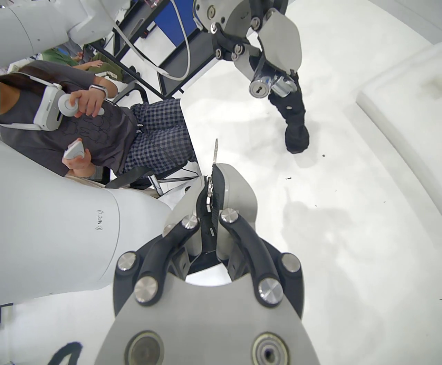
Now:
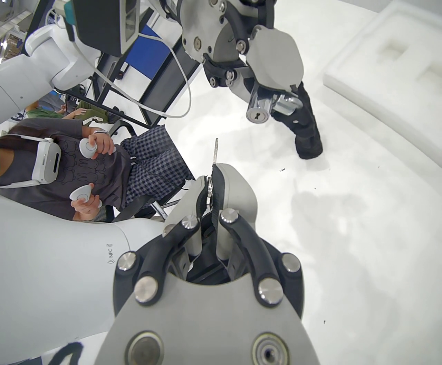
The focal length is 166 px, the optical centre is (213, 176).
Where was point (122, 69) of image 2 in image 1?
[148, 28]
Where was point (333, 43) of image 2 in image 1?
[378, 61]
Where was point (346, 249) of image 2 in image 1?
[329, 271]
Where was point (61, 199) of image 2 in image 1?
[60, 150]
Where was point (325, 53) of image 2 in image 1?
[366, 70]
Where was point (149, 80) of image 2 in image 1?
[174, 46]
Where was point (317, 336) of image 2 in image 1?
hidden
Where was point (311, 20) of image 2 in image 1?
[361, 30]
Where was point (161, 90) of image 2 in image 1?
[184, 60]
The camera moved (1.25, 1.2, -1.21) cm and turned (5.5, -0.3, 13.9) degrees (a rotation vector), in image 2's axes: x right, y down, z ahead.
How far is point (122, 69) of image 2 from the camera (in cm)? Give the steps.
Same point in image 1: (148, 28)
Lens distortion: too large to triangulate
Depth ≈ 258.7 cm
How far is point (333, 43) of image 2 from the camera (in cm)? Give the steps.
Same point in image 1: (378, 61)
Lens distortion: too large to triangulate
Depth ≈ 34.6 cm
